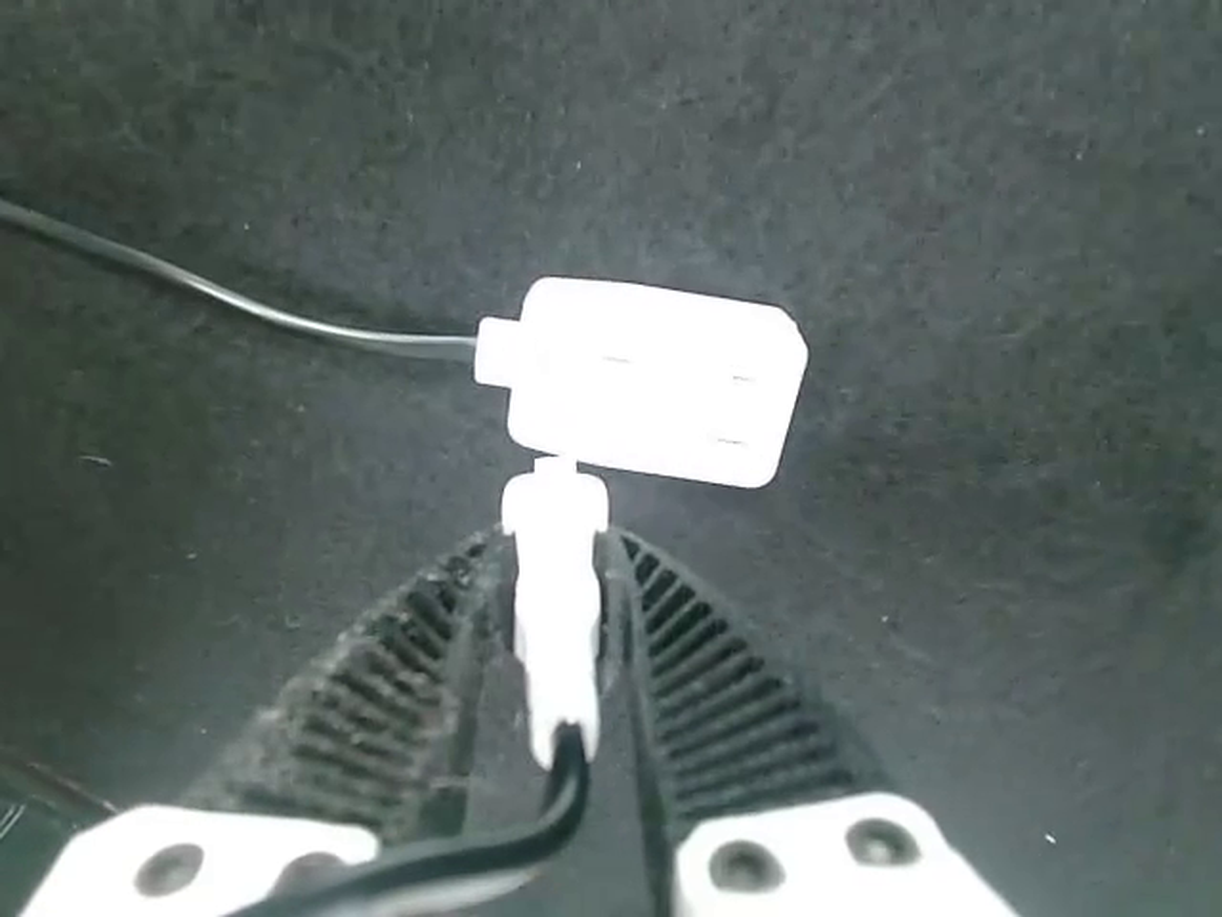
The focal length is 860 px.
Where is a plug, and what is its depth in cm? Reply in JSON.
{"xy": [556, 640], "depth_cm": 11.9}
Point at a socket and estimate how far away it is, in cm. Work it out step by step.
Location: (650, 379)
Opposite edges: (476, 352), (794, 403)
Size in pixels = √((794 − 476)² + (403 − 352)²) = 322 px
True size ≈ 5.8 cm
Depth = focal length × true size ÷ size in pixels = 860 × 5.8 ÷ 322 = 15.5 cm
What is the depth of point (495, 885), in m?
0.082
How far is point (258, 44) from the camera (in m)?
0.146
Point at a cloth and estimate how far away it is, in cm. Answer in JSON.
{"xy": [955, 172], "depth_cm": 15.0}
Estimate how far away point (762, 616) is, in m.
0.187
